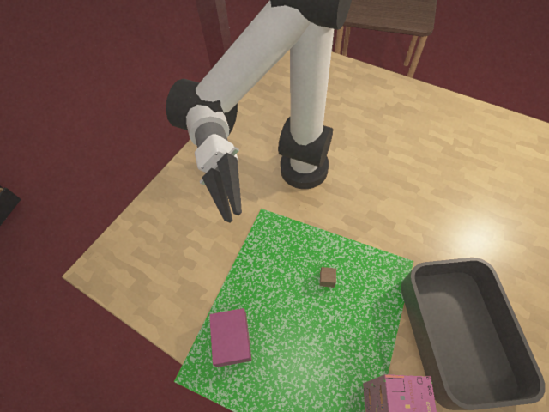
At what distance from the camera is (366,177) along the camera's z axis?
857 mm

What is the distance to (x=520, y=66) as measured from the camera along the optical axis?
2.060 metres

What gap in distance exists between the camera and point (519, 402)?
54.0 cm

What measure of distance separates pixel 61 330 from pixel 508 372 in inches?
58.42

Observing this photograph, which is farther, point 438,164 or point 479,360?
point 438,164

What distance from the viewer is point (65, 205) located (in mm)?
1674

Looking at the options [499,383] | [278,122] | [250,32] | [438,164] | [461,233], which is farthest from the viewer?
[278,122]

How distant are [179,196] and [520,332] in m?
0.744

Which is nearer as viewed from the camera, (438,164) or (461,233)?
(461,233)

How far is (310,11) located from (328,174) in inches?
17.26

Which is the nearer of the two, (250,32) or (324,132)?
(250,32)

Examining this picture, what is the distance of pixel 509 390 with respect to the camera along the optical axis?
0.606m

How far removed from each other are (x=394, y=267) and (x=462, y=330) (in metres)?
0.168

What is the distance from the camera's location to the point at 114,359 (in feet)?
4.292

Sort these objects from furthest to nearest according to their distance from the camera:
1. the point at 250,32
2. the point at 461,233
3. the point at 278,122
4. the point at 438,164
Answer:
the point at 278,122
the point at 438,164
the point at 461,233
the point at 250,32

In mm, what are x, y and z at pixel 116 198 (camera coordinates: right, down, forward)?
(-772, -36, 1684)

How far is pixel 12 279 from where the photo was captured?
148.9 cm

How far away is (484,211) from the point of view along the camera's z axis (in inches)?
31.31

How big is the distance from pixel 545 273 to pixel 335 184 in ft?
1.551

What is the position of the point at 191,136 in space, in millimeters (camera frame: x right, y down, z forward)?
(-143, -121, 597)

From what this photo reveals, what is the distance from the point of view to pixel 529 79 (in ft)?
6.564

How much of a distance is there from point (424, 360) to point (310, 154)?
45.2cm

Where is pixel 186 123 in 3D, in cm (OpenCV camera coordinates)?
(-15.8, -14.9, 62.1)
